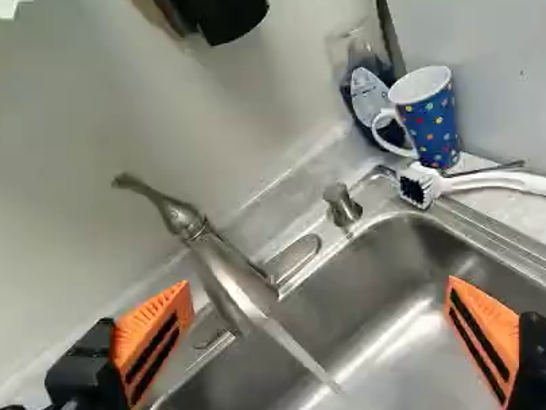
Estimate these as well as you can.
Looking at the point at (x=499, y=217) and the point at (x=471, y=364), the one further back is the point at (x=471, y=364).
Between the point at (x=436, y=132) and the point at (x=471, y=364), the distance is 365 millimeters.
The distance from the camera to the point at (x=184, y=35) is 440 millimeters.
